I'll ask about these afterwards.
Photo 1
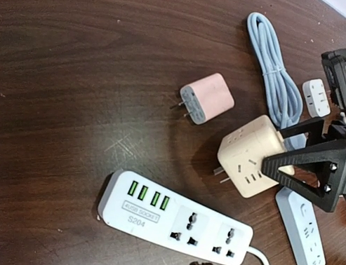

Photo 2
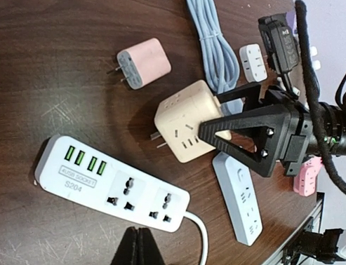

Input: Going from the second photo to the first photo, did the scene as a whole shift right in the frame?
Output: Yes.
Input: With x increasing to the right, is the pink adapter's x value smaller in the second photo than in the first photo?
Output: Yes.
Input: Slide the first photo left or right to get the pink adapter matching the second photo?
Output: Left.
